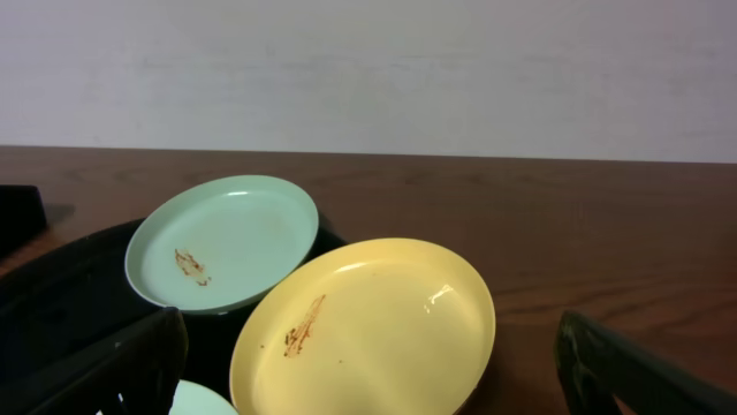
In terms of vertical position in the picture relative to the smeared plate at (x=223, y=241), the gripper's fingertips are further down.
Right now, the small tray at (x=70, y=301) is 38 centimeters from the gripper tips.
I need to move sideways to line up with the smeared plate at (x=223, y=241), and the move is 15 centimeters to the left.
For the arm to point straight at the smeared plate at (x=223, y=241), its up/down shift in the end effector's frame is 13 centimeters down.
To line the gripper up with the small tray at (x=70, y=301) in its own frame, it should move 28 centimeters to the left and 16 centimeters down.
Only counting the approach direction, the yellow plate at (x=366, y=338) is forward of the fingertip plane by 14 centimeters.
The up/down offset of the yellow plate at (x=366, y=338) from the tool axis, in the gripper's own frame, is 13 centimeters down.
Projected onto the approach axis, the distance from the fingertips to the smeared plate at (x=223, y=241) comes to 27 centimeters.
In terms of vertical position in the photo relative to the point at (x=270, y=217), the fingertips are further down.
